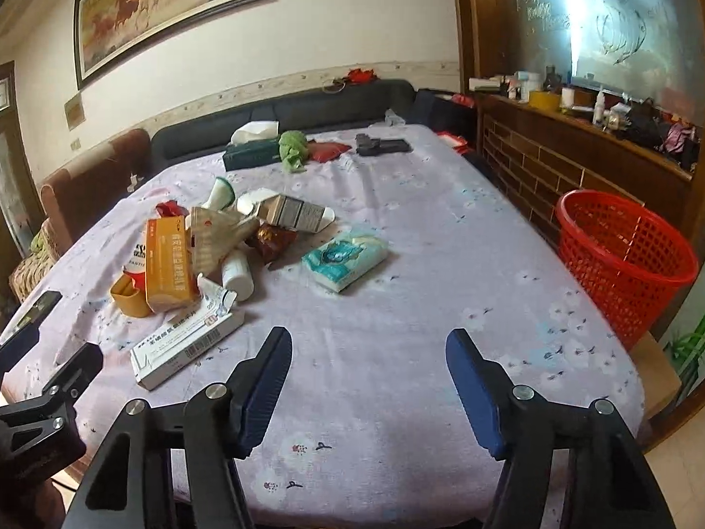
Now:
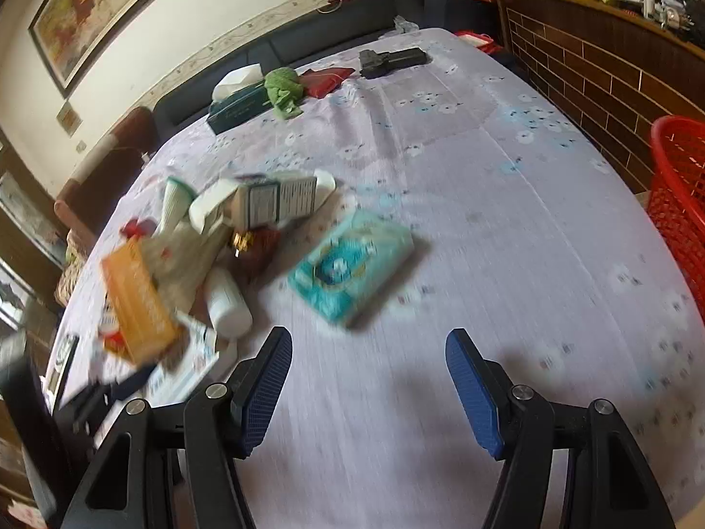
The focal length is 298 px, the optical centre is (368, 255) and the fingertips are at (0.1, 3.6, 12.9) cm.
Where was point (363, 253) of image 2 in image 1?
[357, 248]
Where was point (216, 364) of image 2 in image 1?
[227, 321]
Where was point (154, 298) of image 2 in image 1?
[183, 261]
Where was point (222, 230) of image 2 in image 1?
[252, 223]
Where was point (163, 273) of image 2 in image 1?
[202, 236]
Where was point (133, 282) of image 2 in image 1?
[170, 246]
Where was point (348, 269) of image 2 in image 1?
[347, 254]
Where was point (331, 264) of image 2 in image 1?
[333, 254]
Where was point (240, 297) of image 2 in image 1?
[249, 275]
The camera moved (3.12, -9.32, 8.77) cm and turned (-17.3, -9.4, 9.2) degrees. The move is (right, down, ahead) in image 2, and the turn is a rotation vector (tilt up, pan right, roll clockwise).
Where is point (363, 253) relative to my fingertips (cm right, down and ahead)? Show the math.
Same point in image 1: (357, 248)
Lens distortion: small
Without the rotation = (357, 248) rotated by (17.3, 9.4, -9.2) degrees = (398, 152)
Parallax in y = 152 - 253 = -101 px
Pixels from centre = 152 - 255 = -103 px
Depth = (focal length * move down - pixels from centre * move ahead) / parallax = (298 * (-9.32) - (-103) * 8.77) / (-101) = (-2777.36 - (-903.31)) / (-101) = -1874.05 / (-101) = 18.6 cm
Right of the camera = (x - centre x) * depth / focal length = (363 - 368) * 18.6 / 298 = -0.3 cm
Down from the camera = (y - centre y) * depth / focal length = (253 - 255) * 18.6 / 298 = -0.1 cm
Offset = (right, down, depth) - fingertips = (-0.3, -0.1, 18.6) - (0.1, 3.6, 12.9) = (-0.4, -3.7, 5.7) cm
Between the fingers? no
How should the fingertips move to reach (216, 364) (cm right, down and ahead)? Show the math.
Same point in image 1: (227, 321)
Lens distortion: too large to triangulate
Estimated depth: about 18.3 cm
Right of the camera: about -10.9 cm
Down from the camera: about 7.9 cm
Offset = (right, down, depth) - fingertips = (-10.9, 7.9, 18.3) - (0.1, 3.6, 12.9) = (-11.0, 4.3, 5.4) cm
Between the fingers? no
